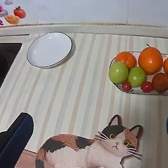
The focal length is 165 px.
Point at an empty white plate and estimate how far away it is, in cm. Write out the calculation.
Location: (49, 50)
Endpoints: (31, 64), (68, 35)
Size in pixels = √((68 − 31)² + (64 − 35)²) = 47 px
Real size ≈ 17.6 cm
Depth = focal length × real size / size in pixels = 165 × 17.6 / 47 = 61.8 cm
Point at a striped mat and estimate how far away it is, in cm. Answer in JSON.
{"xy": [71, 87], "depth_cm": 50.4}
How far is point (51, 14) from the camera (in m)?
0.613
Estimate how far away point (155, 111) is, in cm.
43.1
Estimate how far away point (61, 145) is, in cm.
39.4
